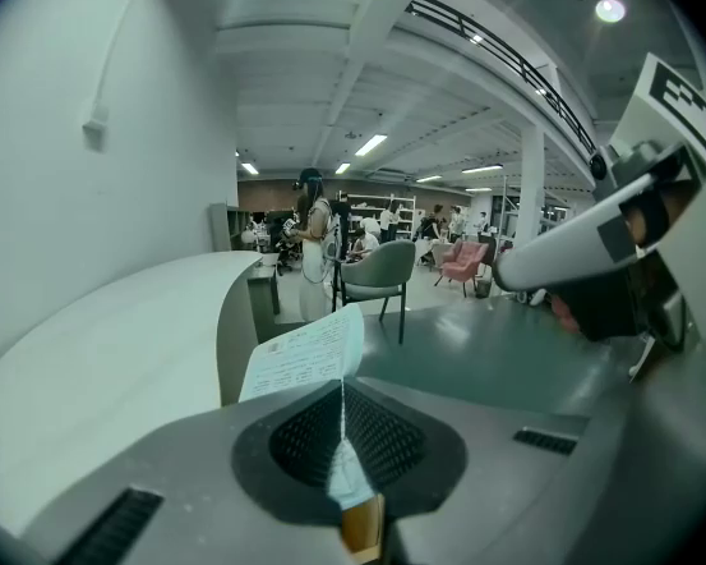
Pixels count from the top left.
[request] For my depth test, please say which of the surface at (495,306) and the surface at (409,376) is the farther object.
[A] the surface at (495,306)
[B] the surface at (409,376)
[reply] A
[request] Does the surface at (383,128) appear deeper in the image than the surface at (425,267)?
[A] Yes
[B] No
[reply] B
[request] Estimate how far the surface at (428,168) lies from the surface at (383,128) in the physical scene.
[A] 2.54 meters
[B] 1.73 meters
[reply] A
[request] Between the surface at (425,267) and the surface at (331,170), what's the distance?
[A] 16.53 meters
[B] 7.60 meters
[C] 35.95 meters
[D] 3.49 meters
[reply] D
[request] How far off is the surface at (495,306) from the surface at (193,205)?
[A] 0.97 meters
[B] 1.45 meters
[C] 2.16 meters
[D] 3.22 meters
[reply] D
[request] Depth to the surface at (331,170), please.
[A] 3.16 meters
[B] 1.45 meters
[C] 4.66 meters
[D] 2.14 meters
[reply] C
